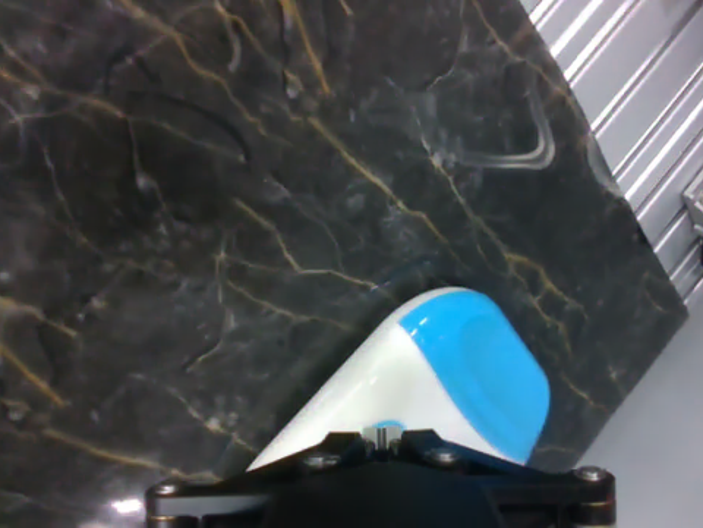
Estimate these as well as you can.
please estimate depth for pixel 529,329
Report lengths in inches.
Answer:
Somewhere near 15.0 inches.
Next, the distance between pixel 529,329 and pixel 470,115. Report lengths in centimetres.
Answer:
Straight line: 14.9 centimetres.
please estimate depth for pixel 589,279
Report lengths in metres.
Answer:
Its depth is about 0.391 metres.
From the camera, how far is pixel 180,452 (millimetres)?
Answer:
282 millimetres.
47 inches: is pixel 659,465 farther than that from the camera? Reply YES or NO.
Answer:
NO.
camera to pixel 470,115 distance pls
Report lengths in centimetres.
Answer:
28.5 centimetres from the camera.
